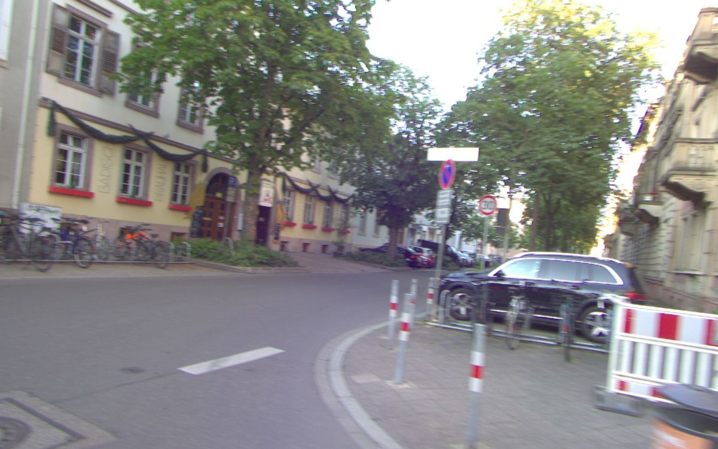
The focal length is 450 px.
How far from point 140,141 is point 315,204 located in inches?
525

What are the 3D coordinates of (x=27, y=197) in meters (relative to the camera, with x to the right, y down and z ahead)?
(-10.83, -0.85, 15.06)

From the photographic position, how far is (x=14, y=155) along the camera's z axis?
1469 centimetres

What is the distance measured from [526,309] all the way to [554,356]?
124cm

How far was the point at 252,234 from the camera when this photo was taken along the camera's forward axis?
16096mm

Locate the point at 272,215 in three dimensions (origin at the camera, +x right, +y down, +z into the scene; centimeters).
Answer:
(-507, -51, 2686)

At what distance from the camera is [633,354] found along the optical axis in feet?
24.4

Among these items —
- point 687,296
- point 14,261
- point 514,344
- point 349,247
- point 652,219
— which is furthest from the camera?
point 349,247

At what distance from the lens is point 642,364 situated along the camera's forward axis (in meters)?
6.65

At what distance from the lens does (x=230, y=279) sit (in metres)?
13.1

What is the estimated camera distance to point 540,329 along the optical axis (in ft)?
32.6

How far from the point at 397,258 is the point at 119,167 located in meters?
16.2

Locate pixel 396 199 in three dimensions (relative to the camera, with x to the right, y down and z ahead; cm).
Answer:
(215, -134, 2614)

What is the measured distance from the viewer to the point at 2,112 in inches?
560

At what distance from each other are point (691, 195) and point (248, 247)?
14604 millimetres

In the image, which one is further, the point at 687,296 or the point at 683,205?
the point at 683,205

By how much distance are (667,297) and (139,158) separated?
870 inches

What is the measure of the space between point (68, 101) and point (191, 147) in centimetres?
539

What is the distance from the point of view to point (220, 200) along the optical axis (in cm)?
2305

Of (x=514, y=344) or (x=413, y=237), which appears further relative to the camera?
(x=413, y=237)

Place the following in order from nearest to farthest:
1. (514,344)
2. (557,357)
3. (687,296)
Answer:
(557,357)
(514,344)
(687,296)

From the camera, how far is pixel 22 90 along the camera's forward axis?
48.5ft

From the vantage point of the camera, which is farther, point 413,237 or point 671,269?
point 413,237
